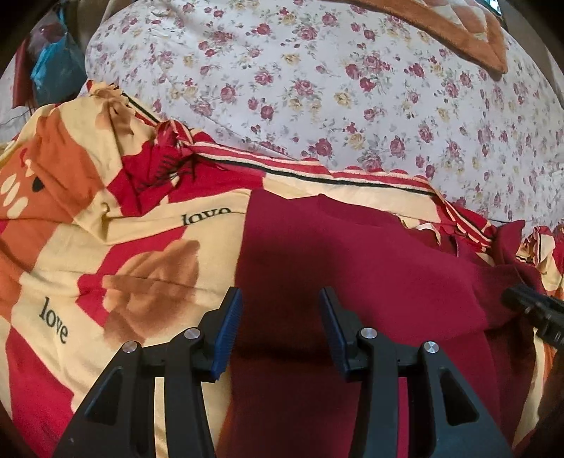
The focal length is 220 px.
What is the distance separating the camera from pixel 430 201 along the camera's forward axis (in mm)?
279

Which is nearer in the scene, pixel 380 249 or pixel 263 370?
pixel 263 370

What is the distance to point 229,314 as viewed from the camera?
0.094 meters

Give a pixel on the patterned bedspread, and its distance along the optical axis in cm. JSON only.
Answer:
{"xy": [106, 253], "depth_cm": 17.8}

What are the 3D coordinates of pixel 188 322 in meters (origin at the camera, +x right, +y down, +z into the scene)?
(-0.068, 0.062, 0.138)

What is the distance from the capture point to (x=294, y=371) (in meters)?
0.119

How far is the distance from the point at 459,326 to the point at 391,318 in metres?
0.080

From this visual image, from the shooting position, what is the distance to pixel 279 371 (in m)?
0.119

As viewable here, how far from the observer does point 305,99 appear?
0.261m

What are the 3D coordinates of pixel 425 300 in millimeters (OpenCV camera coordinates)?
(127, 57, 156)

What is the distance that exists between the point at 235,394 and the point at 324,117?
32.1 centimetres

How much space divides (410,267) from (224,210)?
19.4 centimetres

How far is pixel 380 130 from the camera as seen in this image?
0.261 meters

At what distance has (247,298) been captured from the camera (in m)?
0.150

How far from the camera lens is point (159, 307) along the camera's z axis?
0.466 ft

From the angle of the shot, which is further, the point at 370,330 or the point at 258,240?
the point at 258,240

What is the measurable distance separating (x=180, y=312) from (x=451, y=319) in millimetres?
229

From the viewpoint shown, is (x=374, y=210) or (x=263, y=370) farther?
(x=374, y=210)
